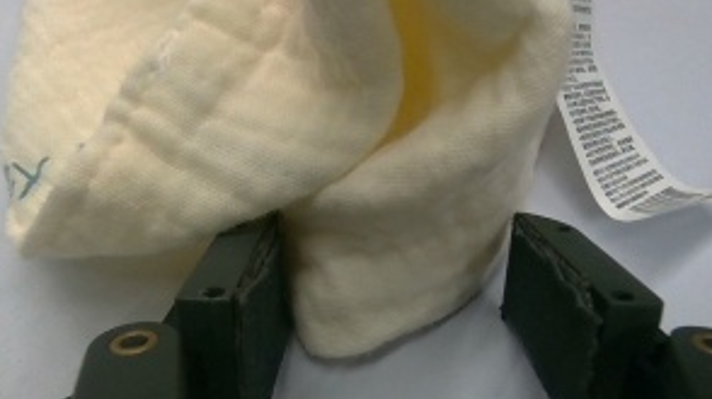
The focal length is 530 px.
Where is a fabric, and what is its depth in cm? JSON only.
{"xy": [337, 102], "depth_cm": 7.9}
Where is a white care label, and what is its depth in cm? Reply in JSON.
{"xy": [638, 189], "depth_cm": 12.6}
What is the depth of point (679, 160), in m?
0.131
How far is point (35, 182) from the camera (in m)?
0.098
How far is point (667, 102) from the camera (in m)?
0.139
